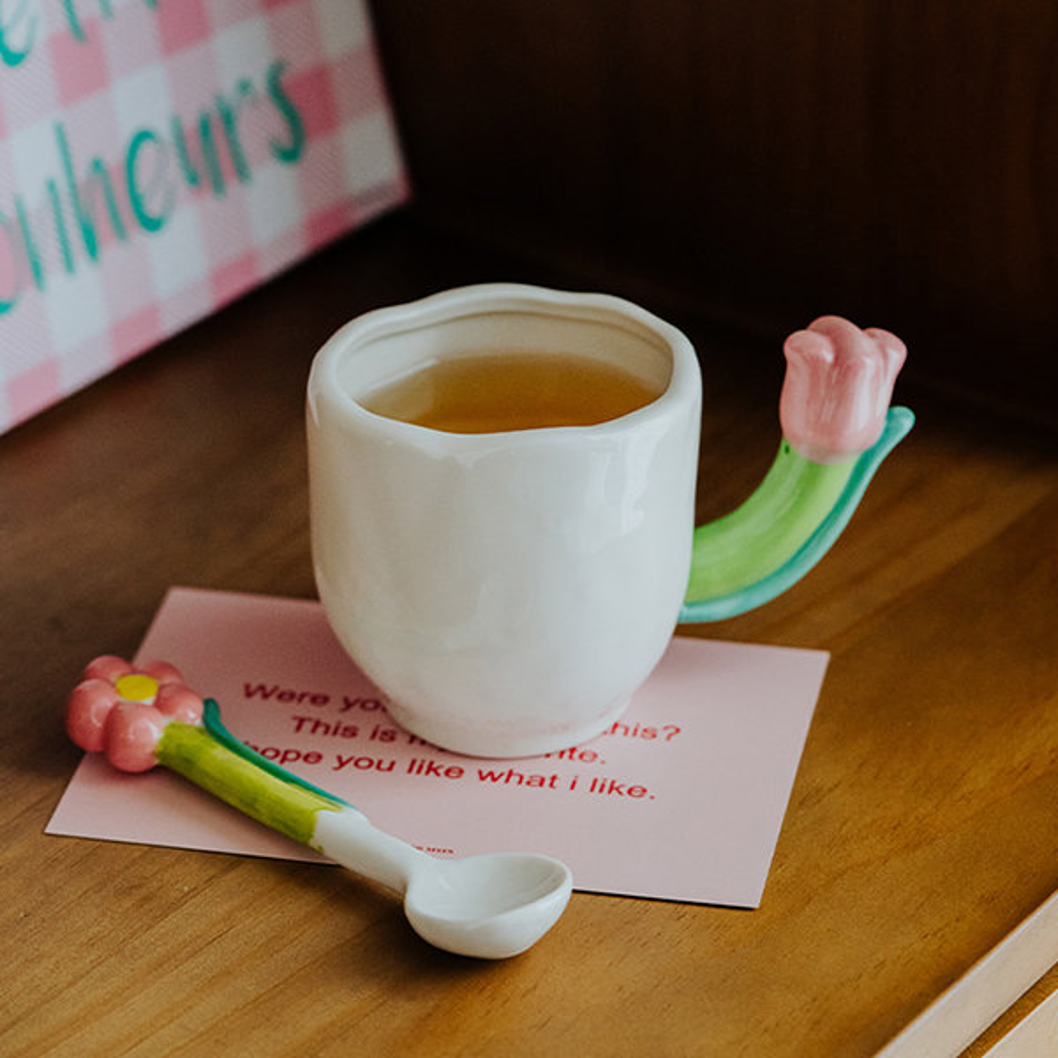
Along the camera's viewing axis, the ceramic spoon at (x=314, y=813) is 55.4 cm out.
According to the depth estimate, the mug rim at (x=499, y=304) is 58.9 cm from the camera.
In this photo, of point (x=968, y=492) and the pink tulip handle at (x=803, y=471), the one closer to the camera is the pink tulip handle at (x=803, y=471).
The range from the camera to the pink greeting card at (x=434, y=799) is 57.4 cm.
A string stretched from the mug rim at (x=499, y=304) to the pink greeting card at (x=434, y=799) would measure 10.8 cm.
